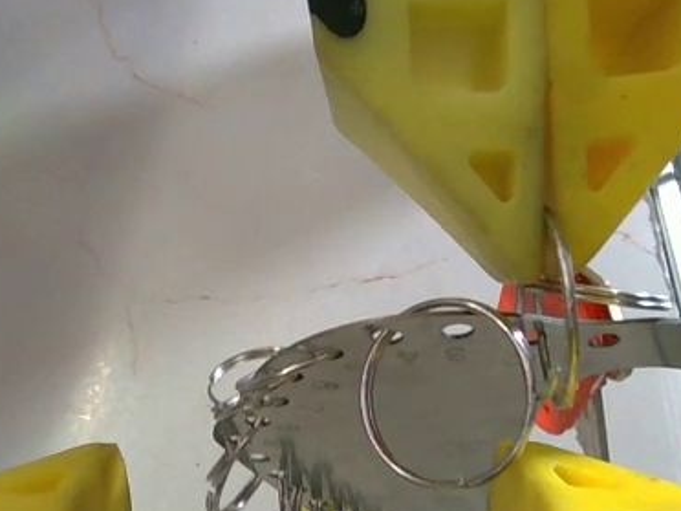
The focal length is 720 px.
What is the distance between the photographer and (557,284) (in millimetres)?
87

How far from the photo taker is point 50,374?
0.303m

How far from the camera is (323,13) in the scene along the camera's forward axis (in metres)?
0.076

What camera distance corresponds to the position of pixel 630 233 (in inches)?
12.30

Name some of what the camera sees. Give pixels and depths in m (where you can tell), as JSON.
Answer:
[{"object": "keyring", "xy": [445, 392]}, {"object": "flat metal plate", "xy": [341, 407], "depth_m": 0.105}]

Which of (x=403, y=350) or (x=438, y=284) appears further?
(x=438, y=284)

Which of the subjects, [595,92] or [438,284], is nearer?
[595,92]

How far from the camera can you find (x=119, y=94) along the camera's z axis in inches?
15.98

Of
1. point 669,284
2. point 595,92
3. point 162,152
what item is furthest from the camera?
point 162,152

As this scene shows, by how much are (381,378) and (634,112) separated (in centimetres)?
4.7

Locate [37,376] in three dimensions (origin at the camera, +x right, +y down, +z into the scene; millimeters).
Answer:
(-130, 52, 303)

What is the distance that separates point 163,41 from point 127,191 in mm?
121

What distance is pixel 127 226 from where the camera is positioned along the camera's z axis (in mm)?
346

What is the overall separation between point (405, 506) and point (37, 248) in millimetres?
285

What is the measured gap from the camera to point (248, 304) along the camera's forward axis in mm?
313

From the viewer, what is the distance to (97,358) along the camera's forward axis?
0.306 meters

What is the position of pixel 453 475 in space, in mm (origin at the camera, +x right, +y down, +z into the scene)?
(15, 30, 101)
